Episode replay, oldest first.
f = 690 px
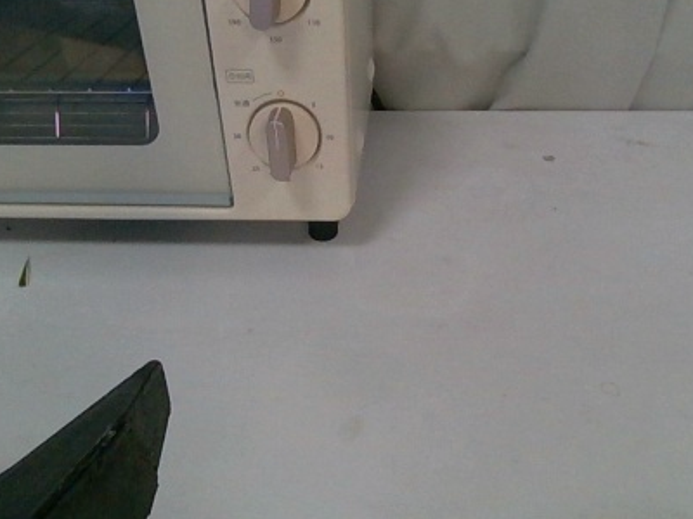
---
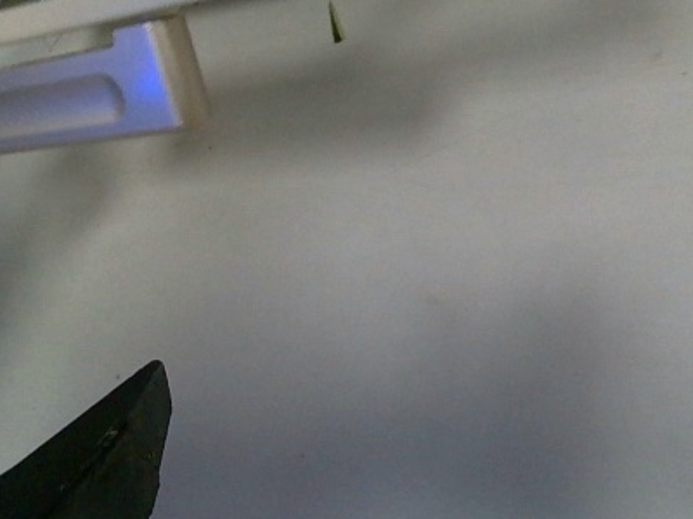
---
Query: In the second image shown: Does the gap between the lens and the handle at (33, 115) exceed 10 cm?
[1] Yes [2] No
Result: [1]
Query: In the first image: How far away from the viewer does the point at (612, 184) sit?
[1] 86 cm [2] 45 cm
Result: [2]
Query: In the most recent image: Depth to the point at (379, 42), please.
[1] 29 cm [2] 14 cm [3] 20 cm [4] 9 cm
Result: [1]
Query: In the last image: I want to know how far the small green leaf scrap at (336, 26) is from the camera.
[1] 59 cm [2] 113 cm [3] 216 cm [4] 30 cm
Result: [4]
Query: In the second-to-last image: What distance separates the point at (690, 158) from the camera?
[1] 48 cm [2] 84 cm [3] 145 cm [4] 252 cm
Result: [1]
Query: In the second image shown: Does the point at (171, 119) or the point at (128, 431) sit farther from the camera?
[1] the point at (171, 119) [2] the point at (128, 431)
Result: [1]
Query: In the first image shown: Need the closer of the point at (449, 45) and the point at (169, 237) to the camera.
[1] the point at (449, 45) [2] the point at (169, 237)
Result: [2]
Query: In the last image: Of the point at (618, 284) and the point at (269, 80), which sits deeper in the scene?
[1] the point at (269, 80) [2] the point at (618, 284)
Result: [1]
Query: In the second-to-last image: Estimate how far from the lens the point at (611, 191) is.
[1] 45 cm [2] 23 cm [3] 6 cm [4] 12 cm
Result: [1]
